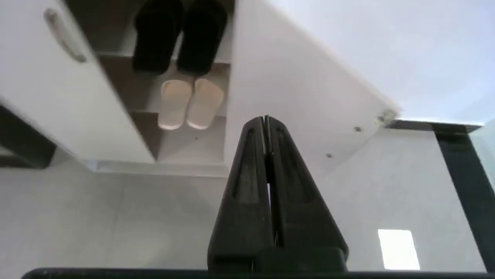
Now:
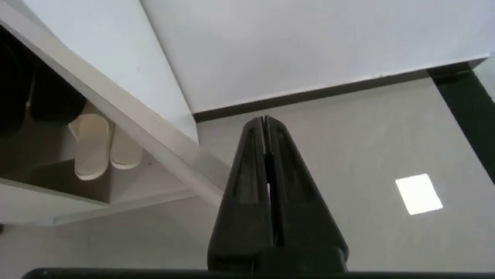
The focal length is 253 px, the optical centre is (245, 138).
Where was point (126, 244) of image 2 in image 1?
[157, 201]
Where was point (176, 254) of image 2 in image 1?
[197, 220]
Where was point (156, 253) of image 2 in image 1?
[181, 214]
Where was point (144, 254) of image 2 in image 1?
[170, 213]
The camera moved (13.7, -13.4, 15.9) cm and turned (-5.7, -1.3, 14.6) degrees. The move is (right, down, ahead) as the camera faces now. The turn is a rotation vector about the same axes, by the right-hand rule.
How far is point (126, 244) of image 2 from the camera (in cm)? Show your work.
In image 1: (157, 201)
Lens distortion: small
Without the rotation = (157, 201) rotated by (5.7, 1.3, -14.6) degrees = (180, 193)
Disparity in x = 180 - 126 = 54 px
Pixels from centre = 180 - 245 = -65 px
Depth = (focal length * move right - pixels from centre * move ahead) / disparity = (253 * 13.7 - (-65) * 15.9) / 54 = (3466.1 - (-1033.5)) / 54 = 4499.6 / 54 = 83.3 cm
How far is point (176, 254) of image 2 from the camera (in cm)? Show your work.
In image 1: (197, 220)
Lens distortion: small
Without the rotation = (197, 220) rotated by (5.7, 1.3, -14.6) degrees = (222, 201)
Disparity in y = 201 - 254 = -53 px
Pixels from centre = 201 - 138 = 63 px
Depth = (focal length * move down - pixels from centre * move ahead) / disparity = (253 * (-13.4) - 63 * 15.9) / (-53) = (-3390.2 - 1001.7) / (-53) = -4391.9 / (-53) = 82.9 cm
